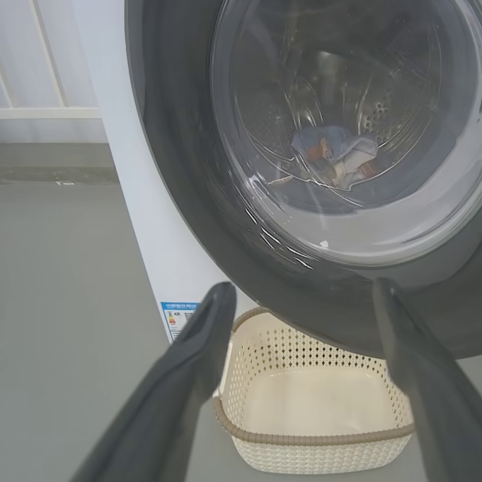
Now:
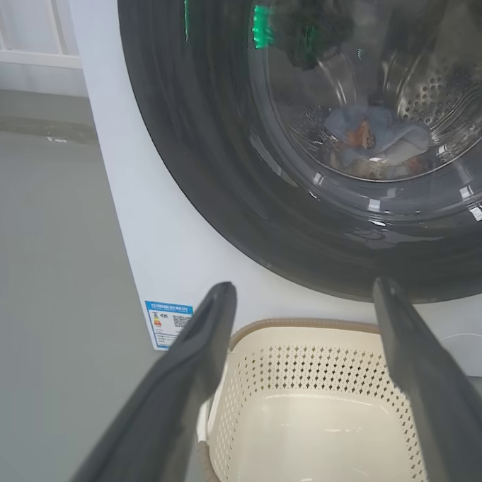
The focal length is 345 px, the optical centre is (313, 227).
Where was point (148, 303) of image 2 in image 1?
[163, 304]
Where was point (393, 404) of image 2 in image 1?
[377, 371]
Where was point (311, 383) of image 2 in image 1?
[306, 361]
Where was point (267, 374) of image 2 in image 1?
[267, 355]
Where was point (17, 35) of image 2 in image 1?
[22, 94]
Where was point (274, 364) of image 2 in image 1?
[272, 346]
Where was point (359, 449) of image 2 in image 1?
[350, 409]
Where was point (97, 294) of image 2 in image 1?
[117, 309]
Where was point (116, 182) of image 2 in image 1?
[131, 206]
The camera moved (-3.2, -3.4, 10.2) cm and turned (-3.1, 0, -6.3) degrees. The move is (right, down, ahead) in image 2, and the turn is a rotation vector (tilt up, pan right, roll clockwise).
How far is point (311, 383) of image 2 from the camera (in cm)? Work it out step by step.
Same point in image 1: (306, 361)
Lens distortion: small
Without the rotation = (306, 361) rotated by (3.1, 0, 6.3) degrees = (293, 338)
Disparity in y = 338 - 383 = -45 px
Pixels from centre = 338 - 227 = 111 px
Depth = (focal length * move down - pixels from centre * move ahead) / disparity = (345 * (-3.4) - 111 * 10.2) / (-45) = (-1173 - 1132.2) / (-45) = -2305.2 / (-45) = 51.2 cm
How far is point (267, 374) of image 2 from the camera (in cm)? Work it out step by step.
Same point in image 1: (267, 355)
Lens distortion: small
Without the rotation = (267, 355) rotated by (3.1, 0, 6.3) degrees = (255, 329)
Disparity in y = 329 - 374 = -45 px
Pixels from centre = 329 - 227 = 102 px
Depth = (focal length * move down - pixels from centre * move ahead) / disparity = (345 * (-3.4) - 102 * 10.2) / (-45) = (-1173 - 1040.4) / (-45) = -2213.4 / (-45) = 49.2 cm
